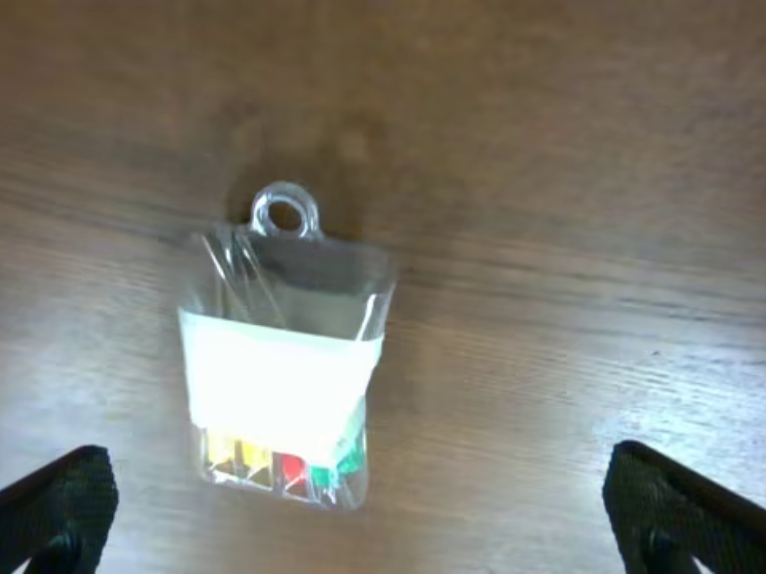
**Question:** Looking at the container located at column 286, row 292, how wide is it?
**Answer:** About 0.063 metres.

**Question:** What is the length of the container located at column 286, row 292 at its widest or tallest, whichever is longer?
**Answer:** Roughly 0.118 metres.

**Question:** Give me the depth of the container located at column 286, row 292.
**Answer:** It's 0.184 metres away.

